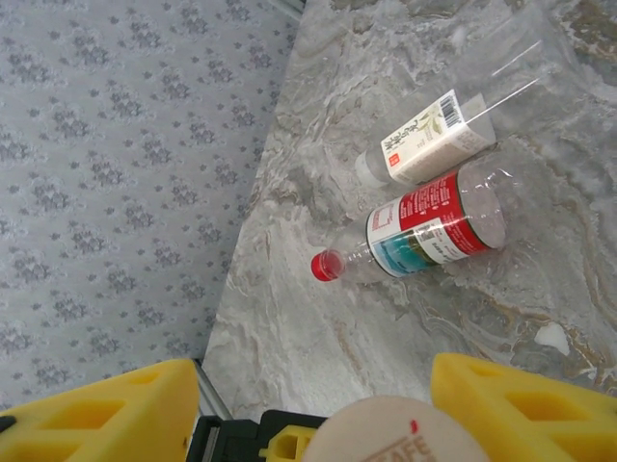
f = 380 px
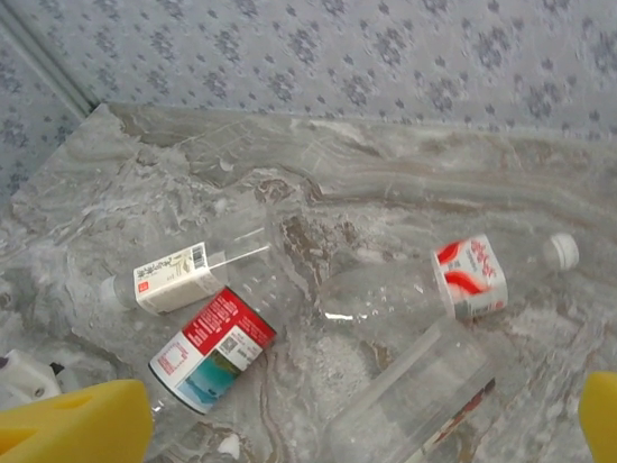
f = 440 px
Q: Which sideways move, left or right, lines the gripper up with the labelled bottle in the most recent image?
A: left
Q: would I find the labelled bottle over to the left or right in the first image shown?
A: right
